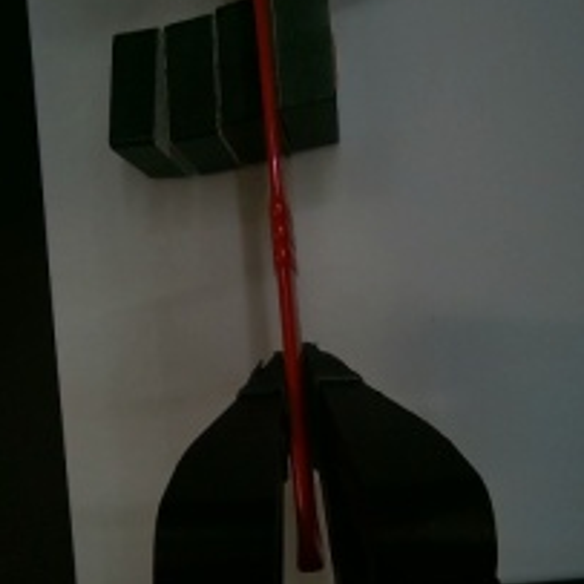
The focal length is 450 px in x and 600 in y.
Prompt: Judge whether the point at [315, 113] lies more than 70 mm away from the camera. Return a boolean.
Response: True

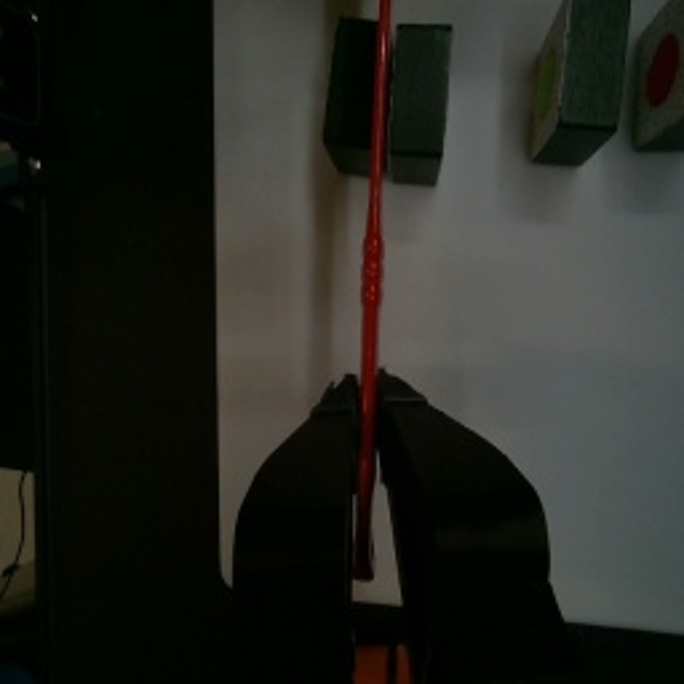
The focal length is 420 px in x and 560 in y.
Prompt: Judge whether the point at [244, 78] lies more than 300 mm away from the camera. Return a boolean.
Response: False

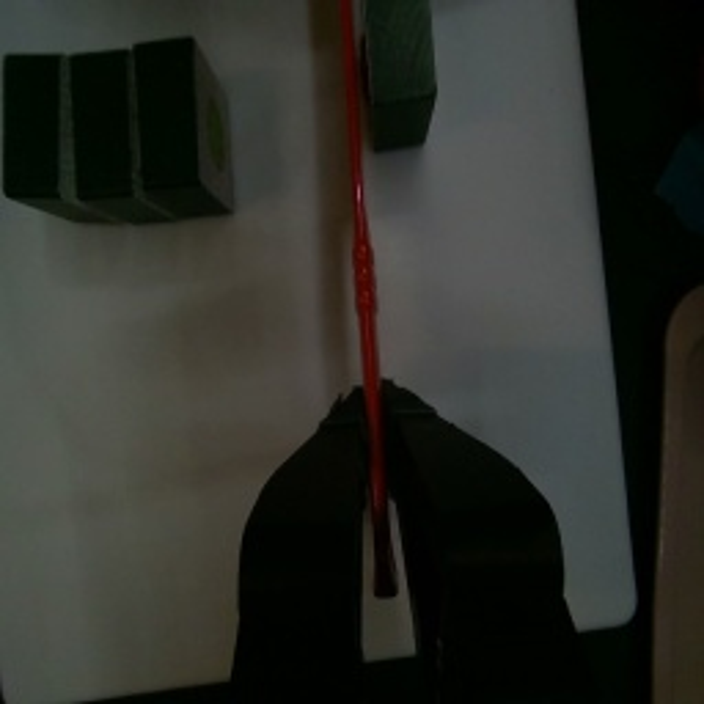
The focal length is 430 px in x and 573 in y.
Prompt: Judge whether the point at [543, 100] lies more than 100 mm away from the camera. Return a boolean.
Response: True

